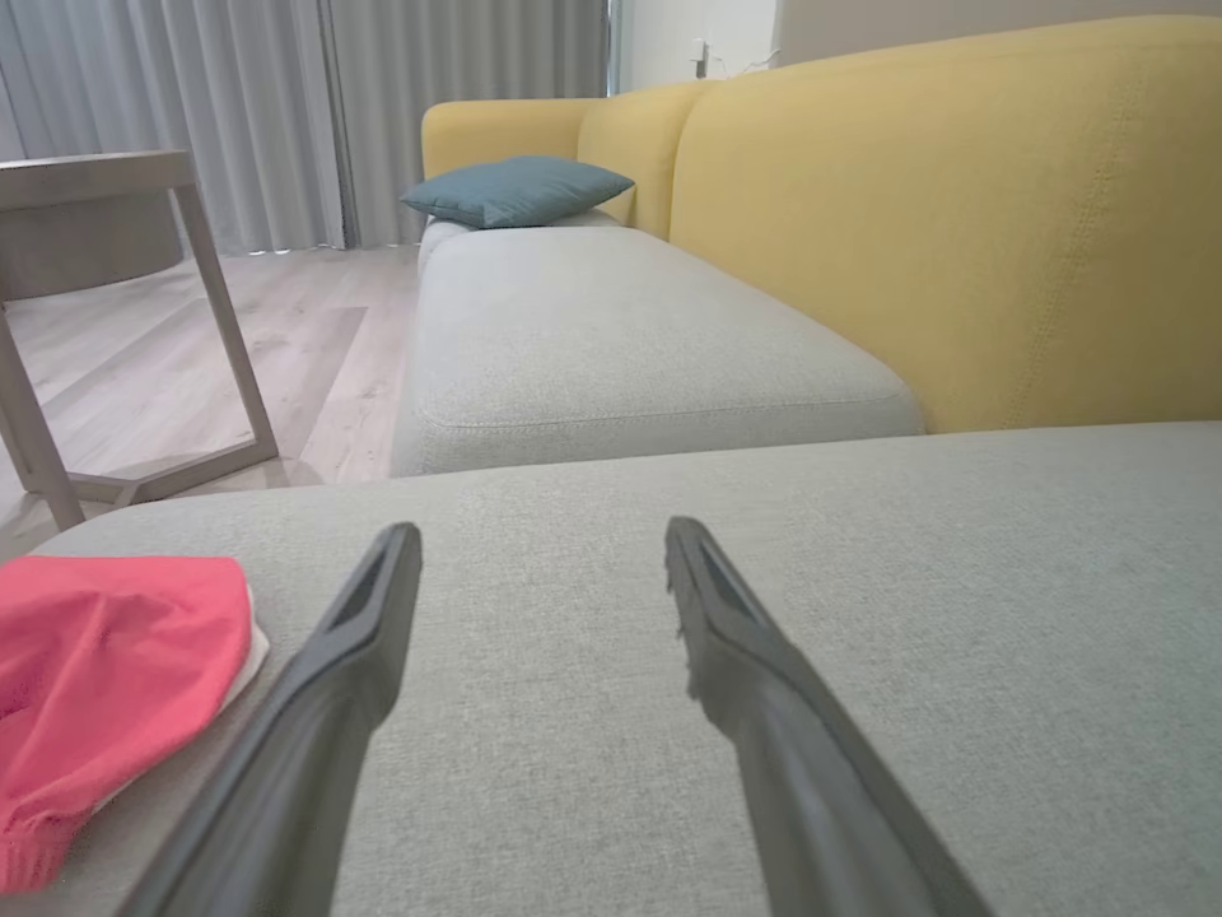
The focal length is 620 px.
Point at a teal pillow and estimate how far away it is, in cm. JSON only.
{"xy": [531, 189], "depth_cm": 158.9}
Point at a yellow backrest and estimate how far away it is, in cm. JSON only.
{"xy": [1029, 201], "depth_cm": 55.7}
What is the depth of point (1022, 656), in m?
0.256
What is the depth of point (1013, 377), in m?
0.606
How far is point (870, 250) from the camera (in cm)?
78.0
